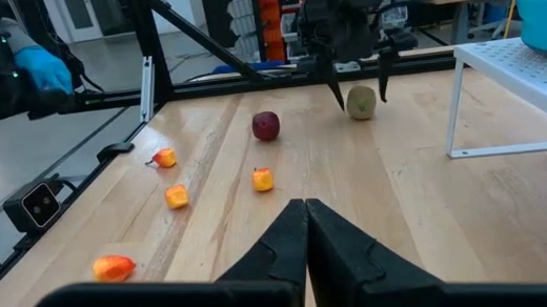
> Which side of the brown-green oval fruit at pixel (360, 95), right or left as the camera sees it, would you poke so that it slides farther from the elongated red-yellow fruit at pixel (113, 266)?
left
> To swap the brown-green oval fruit at pixel (360, 95) and the elongated red-yellow fruit at pixel (113, 266), which way should someone at the camera slide the brown-green oval fruit at pixel (360, 95), right or left?
left
> Someone says the elongated red-yellow fruit at pixel (113, 266) is farther from the camera than the brown-green oval fruit at pixel (360, 95). Are they right?
no
> Does the elongated red-yellow fruit at pixel (113, 266) fail to be nearer the lens than the brown-green oval fruit at pixel (360, 95)?
no
